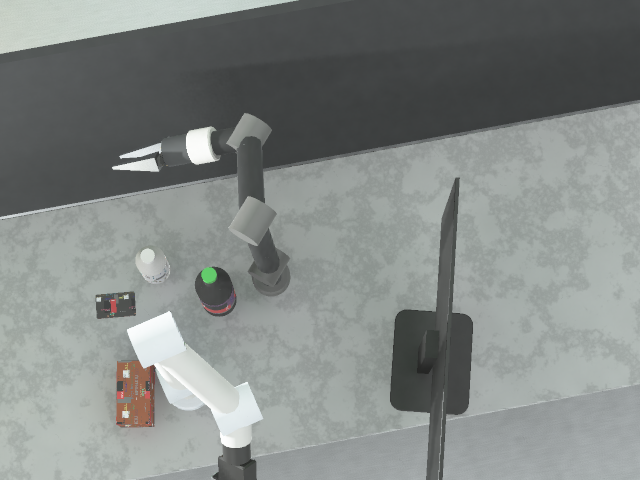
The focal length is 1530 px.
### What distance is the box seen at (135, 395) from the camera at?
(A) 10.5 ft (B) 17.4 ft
A

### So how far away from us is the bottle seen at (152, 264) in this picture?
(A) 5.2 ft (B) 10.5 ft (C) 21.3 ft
B

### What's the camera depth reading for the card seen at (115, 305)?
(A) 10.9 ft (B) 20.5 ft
A

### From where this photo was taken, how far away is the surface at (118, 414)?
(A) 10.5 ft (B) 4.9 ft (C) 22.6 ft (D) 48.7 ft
A

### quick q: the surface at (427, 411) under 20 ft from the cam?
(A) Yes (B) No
A

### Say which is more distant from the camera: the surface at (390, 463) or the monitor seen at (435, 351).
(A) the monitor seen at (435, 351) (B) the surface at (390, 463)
B

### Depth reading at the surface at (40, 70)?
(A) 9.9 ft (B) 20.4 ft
A

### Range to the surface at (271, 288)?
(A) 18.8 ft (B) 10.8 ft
B

